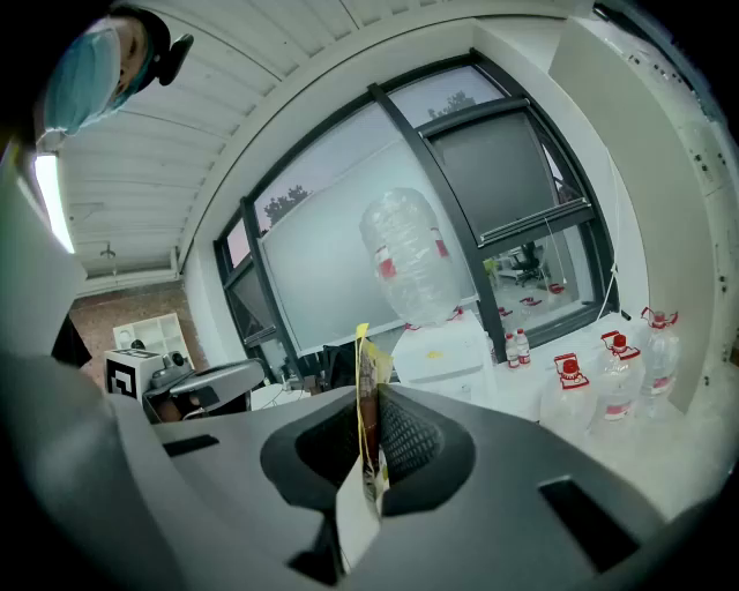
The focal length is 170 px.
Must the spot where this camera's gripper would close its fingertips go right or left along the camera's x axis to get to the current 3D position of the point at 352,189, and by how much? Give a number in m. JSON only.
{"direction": "left", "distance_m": 0.125}

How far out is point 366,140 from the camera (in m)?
1.22

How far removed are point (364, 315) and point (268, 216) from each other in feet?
5.40

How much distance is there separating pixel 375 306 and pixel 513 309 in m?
1.29

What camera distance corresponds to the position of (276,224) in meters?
1.74

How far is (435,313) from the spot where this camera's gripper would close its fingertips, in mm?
483

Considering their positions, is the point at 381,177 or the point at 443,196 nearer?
the point at 443,196

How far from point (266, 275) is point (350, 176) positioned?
1.39 m

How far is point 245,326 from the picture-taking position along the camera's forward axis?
2.19 metres

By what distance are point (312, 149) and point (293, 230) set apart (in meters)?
0.89

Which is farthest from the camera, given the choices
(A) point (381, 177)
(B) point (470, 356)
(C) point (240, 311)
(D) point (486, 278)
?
(C) point (240, 311)

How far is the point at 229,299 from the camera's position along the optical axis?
88.09 inches

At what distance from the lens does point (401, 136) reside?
1099 millimetres

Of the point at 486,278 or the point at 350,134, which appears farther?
the point at 350,134

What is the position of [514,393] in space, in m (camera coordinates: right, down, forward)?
(0.789, 0.521, 0.711)

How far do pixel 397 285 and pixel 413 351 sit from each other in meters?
0.23

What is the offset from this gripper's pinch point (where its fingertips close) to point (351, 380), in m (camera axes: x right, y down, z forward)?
(-0.133, 0.636, 1.253)

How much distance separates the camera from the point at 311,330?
1714mm

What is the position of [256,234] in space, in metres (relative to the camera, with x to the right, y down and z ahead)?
(-1.360, -0.759, 1.852)

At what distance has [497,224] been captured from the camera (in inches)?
38.88

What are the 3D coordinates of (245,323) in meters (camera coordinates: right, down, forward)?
(-1.764, 0.383, 2.188)

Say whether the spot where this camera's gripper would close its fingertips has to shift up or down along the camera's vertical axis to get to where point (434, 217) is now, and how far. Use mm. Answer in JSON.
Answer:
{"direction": "up", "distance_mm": 345}

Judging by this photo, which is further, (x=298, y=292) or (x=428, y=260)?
(x=298, y=292)

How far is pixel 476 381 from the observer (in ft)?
1.74

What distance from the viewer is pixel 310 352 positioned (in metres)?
1.73

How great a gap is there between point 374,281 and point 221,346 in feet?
7.64

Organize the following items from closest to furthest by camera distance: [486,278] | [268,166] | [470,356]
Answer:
[470,356]
[486,278]
[268,166]
